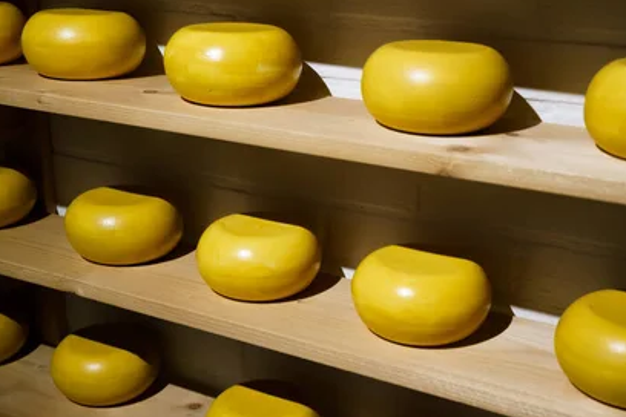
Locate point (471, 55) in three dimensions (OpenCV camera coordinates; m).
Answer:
(0.20, -0.19, 1.02)

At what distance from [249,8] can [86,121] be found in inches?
17.5

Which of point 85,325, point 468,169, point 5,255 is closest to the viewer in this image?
point 468,169

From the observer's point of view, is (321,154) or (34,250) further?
(34,250)

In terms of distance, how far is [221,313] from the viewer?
4.03ft

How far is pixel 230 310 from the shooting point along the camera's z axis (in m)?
1.24

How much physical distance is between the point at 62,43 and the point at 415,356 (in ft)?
2.33

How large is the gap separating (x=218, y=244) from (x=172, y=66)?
27 centimetres

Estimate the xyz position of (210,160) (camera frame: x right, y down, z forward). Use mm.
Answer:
(-181, -86, 1477)

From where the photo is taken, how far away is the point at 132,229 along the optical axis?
1350 mm

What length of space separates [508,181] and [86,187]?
0.98 metres

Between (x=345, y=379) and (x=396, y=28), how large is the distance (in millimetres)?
621

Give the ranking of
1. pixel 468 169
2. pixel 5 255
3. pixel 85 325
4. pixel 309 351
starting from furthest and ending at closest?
pixel 85 325 > pixel 5 255 > pixel 309 351 > pixel 468 169

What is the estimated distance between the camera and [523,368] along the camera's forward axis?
1.10 meters

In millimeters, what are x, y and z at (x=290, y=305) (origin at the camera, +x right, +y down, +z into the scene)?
(-34, 149, 1256)

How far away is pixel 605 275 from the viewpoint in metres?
1.18

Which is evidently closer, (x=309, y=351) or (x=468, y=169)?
(x=468, y=169)

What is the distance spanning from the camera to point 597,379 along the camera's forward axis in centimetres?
99

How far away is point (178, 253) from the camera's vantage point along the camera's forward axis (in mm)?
1451

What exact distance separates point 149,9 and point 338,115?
48 centimetres

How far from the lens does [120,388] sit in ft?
4.94

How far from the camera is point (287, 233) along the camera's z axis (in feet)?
4.13

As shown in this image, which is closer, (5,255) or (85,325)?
(5,255)
